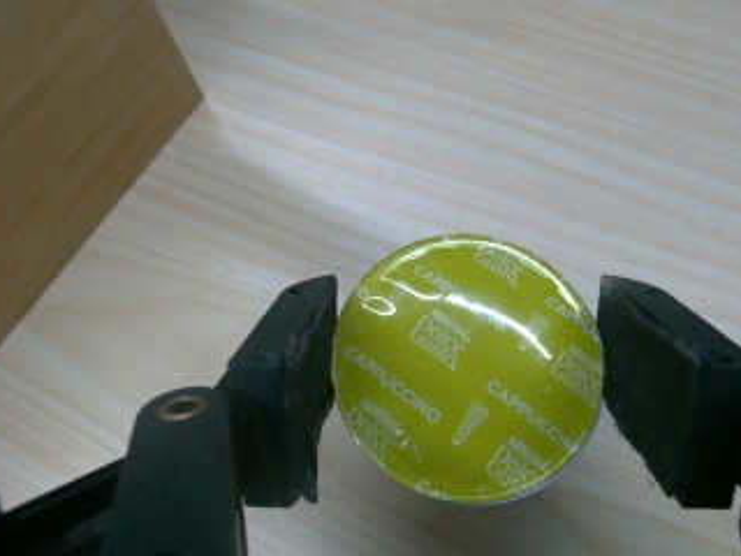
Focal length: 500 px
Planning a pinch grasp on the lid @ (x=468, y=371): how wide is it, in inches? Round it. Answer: 2 inches.
